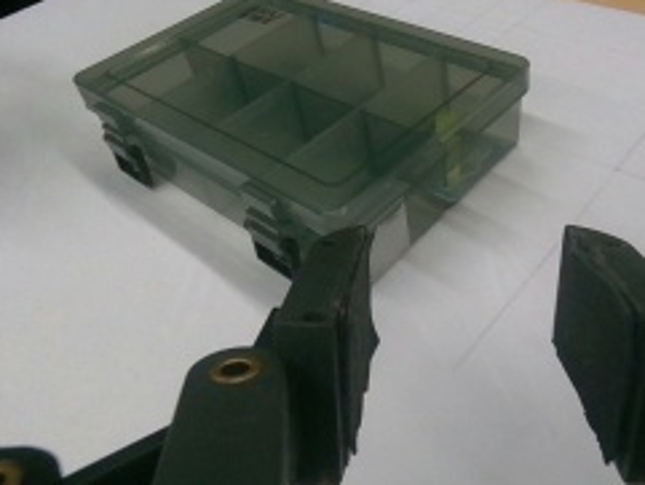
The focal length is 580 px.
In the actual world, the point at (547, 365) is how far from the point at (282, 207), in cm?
around 11.6cm
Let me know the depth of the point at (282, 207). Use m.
around 0.231m
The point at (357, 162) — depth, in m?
around 0.230m
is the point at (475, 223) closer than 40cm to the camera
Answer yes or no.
yes
